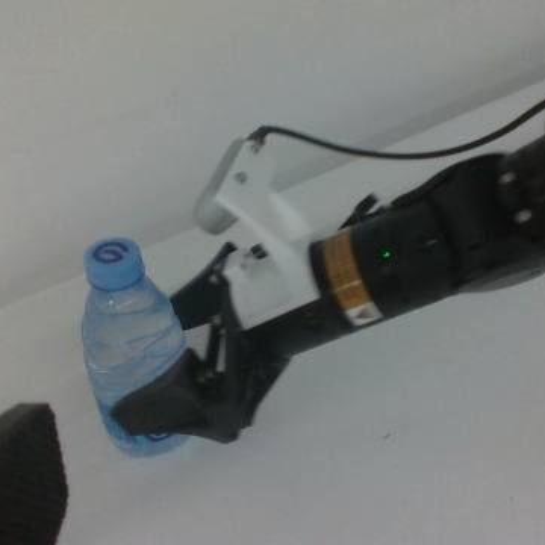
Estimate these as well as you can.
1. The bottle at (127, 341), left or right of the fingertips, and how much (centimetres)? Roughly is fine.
11 centimetres left
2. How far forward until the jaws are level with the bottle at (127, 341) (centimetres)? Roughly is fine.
27 centimetres
